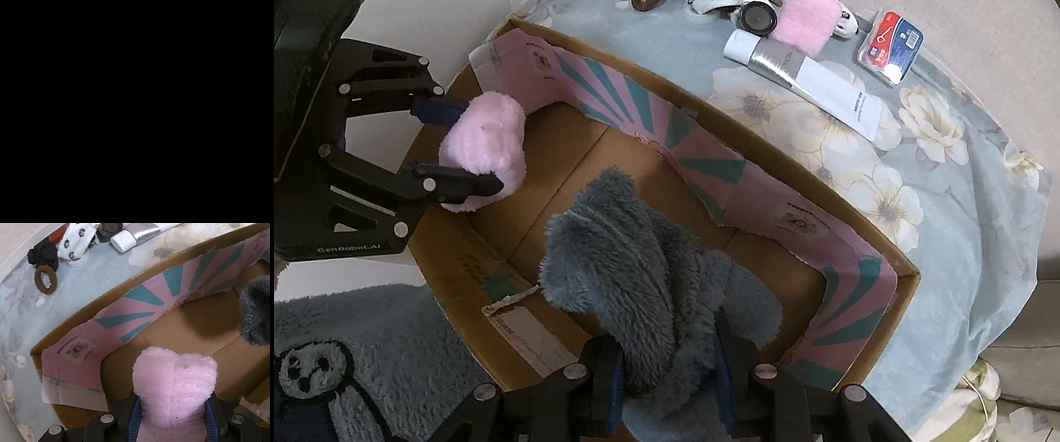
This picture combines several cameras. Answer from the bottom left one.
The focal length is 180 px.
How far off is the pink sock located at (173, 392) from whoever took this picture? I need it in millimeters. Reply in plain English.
Close to 92 mm.
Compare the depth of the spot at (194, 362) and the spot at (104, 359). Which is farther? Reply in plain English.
It would be the spot at (104, 359).
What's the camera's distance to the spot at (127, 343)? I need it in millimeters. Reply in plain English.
The camera is 233 mm from the spot at (127, 343).
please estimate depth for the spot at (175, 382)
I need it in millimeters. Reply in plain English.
92 mm, roughly.
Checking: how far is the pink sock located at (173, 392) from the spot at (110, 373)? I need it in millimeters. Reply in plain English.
I'd say 148 mm.
